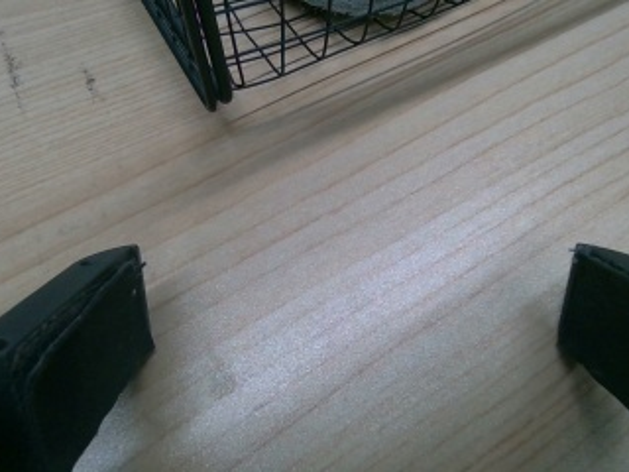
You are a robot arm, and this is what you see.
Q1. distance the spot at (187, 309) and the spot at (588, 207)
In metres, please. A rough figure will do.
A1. approx. 0.11 metres

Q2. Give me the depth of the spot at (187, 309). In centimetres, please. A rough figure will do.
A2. approx. 10 centimetres

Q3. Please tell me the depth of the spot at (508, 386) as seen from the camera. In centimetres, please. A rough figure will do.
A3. approx. 9 centimetres

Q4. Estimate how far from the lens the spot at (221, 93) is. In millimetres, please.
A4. approx. 114 millimetres

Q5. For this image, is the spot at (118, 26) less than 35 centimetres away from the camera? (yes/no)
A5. yes

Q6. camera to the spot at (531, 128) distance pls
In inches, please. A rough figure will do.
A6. approx. 5 inches

